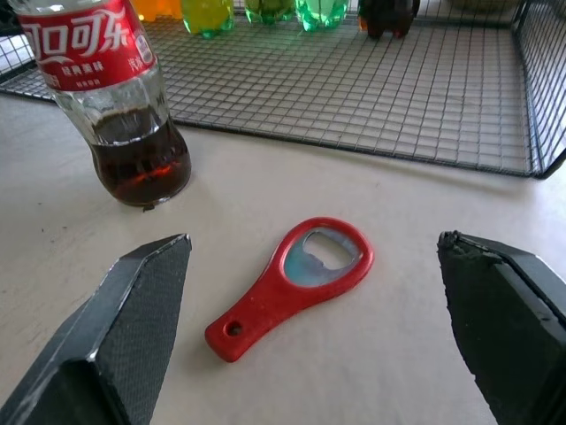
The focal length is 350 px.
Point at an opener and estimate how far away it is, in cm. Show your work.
Pixel: (292, 284)
Edge pixels: (205, 336), (360, 233)
Size in the image = √((360 − 205)² + (336 − 233)²) = 186 px
Actual size ≈ 9.2 cm
Depth = focal length × actual size ÷ size in the image = 350 × 9.2 ÷ 186 = 17.3 cm
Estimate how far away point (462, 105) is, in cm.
26.4
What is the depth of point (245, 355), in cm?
14.9
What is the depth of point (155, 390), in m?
0.073
